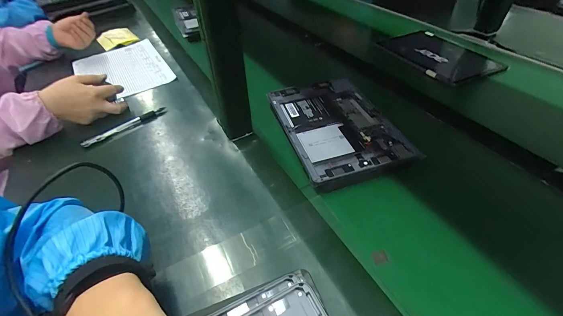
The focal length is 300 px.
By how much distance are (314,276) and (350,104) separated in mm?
328

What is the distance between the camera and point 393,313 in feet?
0.964

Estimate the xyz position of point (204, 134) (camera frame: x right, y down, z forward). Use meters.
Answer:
(-0.140, -0.043, 0.538)

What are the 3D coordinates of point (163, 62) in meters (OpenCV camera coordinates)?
(-0.324, -0.262, 0.818)

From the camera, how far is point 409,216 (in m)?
0.450

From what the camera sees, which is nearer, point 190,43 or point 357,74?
point 357,74

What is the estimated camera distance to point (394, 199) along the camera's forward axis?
463mm

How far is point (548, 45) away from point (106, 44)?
132.7cm

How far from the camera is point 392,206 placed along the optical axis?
45.2cm

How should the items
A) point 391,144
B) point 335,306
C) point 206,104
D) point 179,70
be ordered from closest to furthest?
point 335,306 < point 391,144 < point 206,104 < point 179,70

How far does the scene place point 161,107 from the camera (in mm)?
617

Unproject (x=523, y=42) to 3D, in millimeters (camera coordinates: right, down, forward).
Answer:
(633, -303, 780)

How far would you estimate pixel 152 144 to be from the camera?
0.542 m

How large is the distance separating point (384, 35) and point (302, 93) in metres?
0.839

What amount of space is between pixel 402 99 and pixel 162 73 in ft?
2.003

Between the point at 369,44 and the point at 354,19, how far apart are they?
0.150 metres

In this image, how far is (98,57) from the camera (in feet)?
3.099

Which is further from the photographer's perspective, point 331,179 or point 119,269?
point 331,179

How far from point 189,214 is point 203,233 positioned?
0.130 feet

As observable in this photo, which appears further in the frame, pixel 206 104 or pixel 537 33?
pixel 537 33

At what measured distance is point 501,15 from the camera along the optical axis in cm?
77.0

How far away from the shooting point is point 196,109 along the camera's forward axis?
602 millimetres

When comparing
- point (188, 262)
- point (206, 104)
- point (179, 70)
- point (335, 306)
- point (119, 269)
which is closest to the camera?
point (119, 269)
